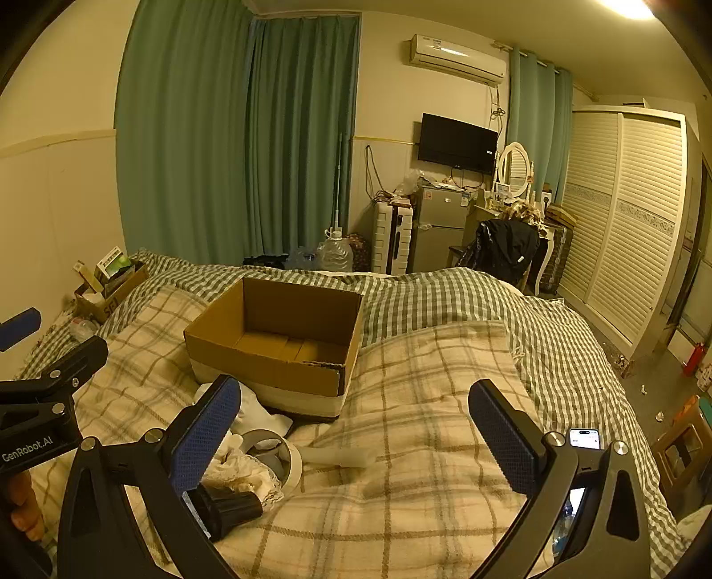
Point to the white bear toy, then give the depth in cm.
no white bear toy in this image
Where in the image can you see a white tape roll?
(291, 463)
